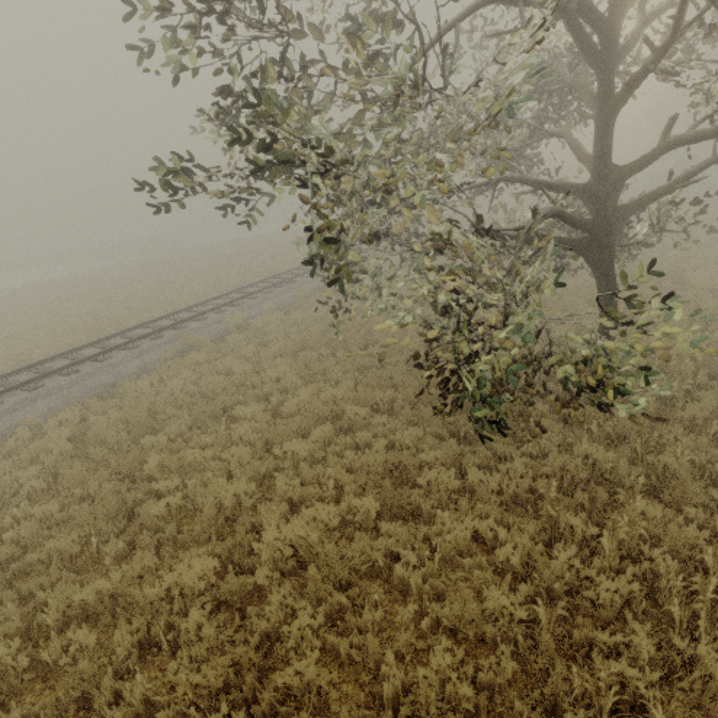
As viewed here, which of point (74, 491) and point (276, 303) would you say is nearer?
point (74, 491)

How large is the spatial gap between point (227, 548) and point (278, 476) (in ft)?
5.80

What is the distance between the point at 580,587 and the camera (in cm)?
562

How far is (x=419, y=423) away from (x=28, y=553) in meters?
6.95

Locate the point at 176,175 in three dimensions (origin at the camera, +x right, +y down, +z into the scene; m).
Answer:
(-2.47, -2.50, 6.36)

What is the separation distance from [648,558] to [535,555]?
1.79 meters

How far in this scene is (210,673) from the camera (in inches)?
186

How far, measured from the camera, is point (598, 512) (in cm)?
630

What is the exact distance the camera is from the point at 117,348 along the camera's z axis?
626 inches

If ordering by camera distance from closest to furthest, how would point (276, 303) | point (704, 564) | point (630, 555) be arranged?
point (704, 564) < point (630, 555) < point (276, 303)

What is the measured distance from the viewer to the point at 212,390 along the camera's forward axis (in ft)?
40.3

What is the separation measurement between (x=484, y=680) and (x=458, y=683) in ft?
1.46

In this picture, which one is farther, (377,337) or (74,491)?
(377,337)

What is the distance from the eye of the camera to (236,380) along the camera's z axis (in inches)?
506

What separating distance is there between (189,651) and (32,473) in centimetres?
638

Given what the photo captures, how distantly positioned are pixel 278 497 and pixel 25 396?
365 inches

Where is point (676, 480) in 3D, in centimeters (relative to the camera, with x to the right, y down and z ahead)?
(474, 181, 682)

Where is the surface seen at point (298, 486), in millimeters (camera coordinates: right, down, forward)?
(-1000, 2124, 7829)

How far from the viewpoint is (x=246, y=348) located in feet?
49.5

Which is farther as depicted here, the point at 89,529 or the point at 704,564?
the point at 89,529

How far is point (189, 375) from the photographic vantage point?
45.4ft

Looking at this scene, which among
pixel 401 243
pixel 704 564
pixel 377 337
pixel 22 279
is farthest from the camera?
pixel 22 279
